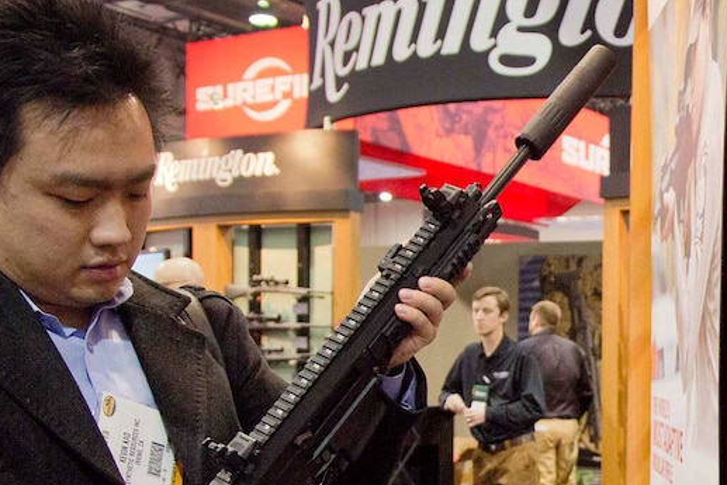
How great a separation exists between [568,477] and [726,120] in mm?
5747

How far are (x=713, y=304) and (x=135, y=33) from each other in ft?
2.78

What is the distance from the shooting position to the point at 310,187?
6.51m

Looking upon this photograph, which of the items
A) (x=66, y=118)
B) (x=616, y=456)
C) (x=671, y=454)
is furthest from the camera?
(x=616, y=456)

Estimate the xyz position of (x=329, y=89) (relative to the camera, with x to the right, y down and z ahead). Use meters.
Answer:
(-0.15, -0.68, 4.30)

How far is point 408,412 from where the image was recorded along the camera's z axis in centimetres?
135

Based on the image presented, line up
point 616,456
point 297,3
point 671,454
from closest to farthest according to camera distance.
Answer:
point 671,454
point 616,456
point 297,3

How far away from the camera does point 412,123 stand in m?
7.53

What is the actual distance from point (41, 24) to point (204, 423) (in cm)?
55

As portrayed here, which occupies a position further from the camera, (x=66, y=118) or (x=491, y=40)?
(x=491, y=40)

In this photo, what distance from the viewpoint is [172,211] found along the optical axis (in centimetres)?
745

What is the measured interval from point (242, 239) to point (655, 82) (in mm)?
6076

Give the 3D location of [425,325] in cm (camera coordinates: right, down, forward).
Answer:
(8, 11, 127)

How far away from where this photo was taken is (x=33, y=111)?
3.77ft

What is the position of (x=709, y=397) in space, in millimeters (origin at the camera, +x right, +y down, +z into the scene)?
(471, 210, 1250)

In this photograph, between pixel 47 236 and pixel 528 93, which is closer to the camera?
pixel 47 236

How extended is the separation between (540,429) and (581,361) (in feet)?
1.79

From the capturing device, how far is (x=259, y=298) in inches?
287

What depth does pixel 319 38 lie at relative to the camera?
14.3ft

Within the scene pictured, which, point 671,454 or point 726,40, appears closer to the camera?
point 726,40

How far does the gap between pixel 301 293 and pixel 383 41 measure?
3374 millimetres

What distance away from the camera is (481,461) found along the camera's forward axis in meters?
4.67

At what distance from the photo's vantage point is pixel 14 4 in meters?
1.20
